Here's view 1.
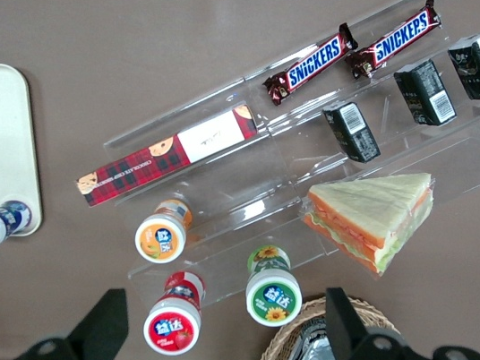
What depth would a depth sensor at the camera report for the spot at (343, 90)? 0.510 metres, roughly.
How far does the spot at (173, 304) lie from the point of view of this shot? About 0.349 metres from the camera.
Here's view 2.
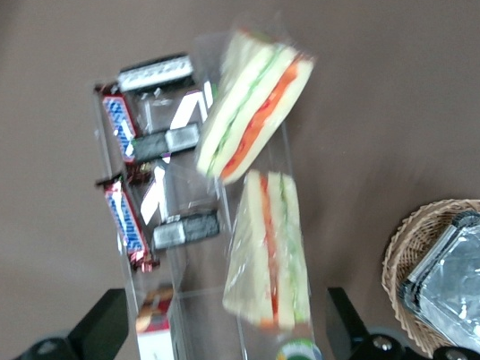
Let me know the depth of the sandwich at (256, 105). It's about 0.278 metres away.
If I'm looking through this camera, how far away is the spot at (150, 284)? Depth: 0.518 metres.
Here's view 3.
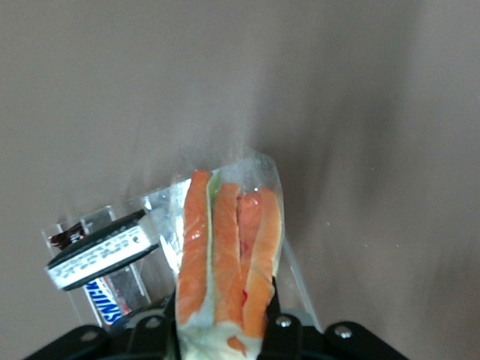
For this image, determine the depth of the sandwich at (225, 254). It's roughly 0.130 metres from the lens.
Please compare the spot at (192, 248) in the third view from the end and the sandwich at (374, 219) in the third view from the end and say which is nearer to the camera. The sandwich at (374, 219) in the third view from the end is nearer.
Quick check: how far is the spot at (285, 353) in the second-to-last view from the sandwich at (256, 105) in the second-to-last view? Just about 0.259 metres.
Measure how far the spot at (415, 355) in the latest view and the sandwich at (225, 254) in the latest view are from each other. Roughly 0.354 metres.
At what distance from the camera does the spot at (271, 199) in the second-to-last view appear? About 0.332 metres.
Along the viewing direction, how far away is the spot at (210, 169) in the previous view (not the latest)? The spot at (210, 169) in the previous view (not the latest) sits about 0.334 metres away.
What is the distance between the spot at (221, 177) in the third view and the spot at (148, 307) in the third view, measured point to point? Just about 0.267 metres.
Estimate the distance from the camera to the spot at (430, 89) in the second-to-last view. I'd say 0.494 metres.
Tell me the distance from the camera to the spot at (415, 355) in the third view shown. About 0.373 metres.
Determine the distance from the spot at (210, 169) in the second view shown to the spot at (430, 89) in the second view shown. roughly 0.370 metres
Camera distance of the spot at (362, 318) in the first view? 0.540 metres, roughly.
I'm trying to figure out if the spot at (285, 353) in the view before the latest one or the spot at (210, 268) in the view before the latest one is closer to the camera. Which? Closer: the spot at (285, 353) in the view before the latest one
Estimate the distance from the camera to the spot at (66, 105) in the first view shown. The spot at (66, 105) in the first view shown sits about 0.530 metres away.
